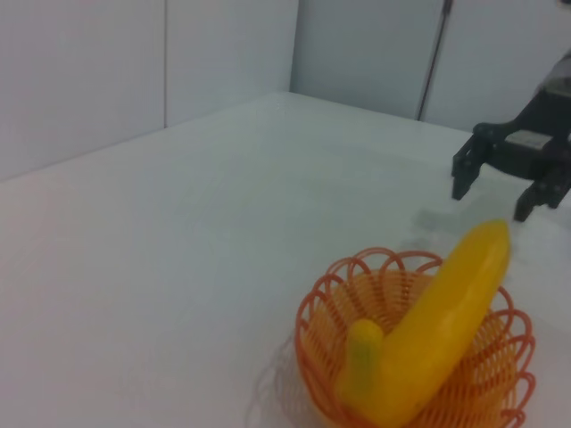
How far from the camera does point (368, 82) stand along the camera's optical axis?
3.059 feet

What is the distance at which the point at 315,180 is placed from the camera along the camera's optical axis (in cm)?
60.9

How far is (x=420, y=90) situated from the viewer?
899 mm

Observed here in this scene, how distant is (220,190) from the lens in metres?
0.554

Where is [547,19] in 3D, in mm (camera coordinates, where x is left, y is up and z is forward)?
(-385, 284, 787)

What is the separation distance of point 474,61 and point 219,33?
39.8cm

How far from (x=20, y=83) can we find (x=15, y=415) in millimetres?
322

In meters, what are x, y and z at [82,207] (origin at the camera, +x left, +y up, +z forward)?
(0.175, 0.008, 0.487)

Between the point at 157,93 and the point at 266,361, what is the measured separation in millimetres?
431

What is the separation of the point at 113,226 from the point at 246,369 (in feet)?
0.658

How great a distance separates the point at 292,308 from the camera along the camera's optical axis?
1.262 feet

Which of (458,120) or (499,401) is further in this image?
(458,120)

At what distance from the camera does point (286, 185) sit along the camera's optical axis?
0.586 metres

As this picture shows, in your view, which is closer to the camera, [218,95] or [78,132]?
[78,132]

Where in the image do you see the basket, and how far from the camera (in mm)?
(475, 374), 324 mm

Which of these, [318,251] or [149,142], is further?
[149,142]

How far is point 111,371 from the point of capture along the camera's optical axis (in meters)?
0.312

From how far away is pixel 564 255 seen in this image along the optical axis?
0.512 metres
